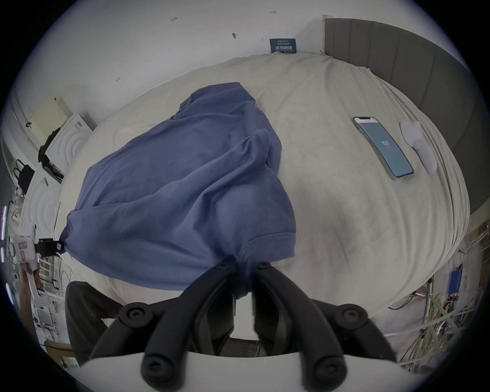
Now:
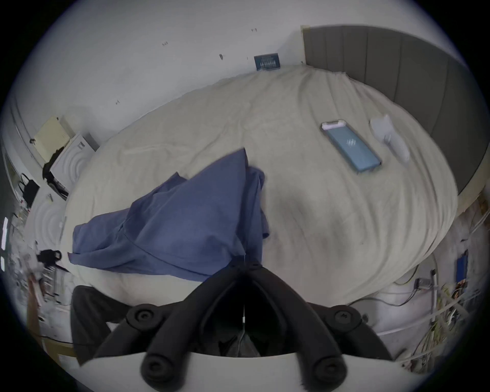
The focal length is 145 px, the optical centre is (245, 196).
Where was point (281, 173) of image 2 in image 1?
[316, 168]
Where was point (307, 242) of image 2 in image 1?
[346, 258]
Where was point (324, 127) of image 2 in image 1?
[357, 121]
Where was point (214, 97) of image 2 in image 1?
[226, 75]
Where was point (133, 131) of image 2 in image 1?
[133, 109]
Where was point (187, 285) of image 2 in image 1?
hidden
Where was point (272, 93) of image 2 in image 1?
[295, 76]
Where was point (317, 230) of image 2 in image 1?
[357, 244]
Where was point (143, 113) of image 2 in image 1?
[145, 91]
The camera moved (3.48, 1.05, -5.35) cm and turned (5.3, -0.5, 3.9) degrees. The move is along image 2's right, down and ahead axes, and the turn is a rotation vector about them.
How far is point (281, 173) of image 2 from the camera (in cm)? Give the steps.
In image 1: (316, 168)
Lens distortion: too large to triangulate
Depth ≈ 23.1 cm
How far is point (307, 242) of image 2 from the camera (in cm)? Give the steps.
In image 1: (346, 258)
Lens distortion: too large to triangulate
Depth ≈ 16.6 cm
